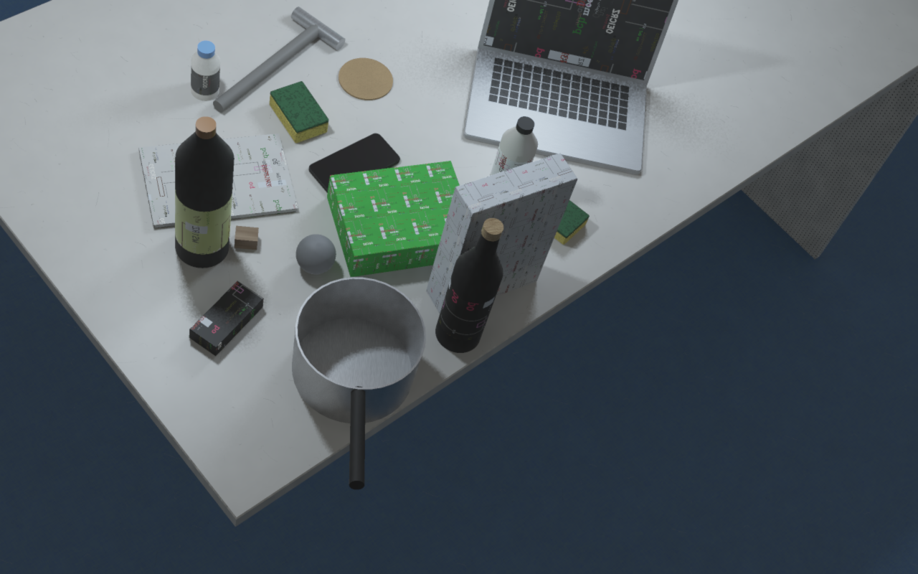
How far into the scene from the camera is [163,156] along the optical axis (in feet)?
7.570

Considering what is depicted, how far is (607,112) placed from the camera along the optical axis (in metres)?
2.543

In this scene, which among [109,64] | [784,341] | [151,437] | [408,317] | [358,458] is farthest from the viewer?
[784,341]

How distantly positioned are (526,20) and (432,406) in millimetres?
973

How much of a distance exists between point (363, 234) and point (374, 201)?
7.1cm

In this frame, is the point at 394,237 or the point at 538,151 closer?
the point at 394,237

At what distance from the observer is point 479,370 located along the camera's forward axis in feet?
10.379

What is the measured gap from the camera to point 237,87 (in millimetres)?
2400

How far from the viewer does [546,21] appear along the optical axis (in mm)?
2519

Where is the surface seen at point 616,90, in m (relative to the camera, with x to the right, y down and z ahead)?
(0.300, -0.375, 2.577)

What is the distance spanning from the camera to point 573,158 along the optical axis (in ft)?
8.098

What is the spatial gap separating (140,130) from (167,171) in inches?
4.19

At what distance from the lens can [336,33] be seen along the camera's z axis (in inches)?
99.02

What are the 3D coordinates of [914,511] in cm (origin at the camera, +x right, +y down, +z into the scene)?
(106.4, 52.3, 316.0)

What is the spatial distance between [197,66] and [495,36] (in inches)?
22.51

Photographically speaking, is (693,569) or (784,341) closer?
(693,569)

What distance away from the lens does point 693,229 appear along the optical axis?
351.2cm
